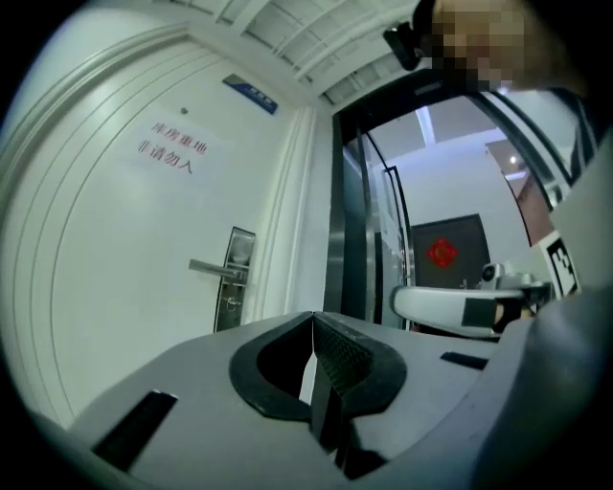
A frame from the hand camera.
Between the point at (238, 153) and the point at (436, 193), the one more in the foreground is the point at (238, 153).
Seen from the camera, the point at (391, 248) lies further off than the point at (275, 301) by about 41 centimeters.
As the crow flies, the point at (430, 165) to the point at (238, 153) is 460 centimeters.
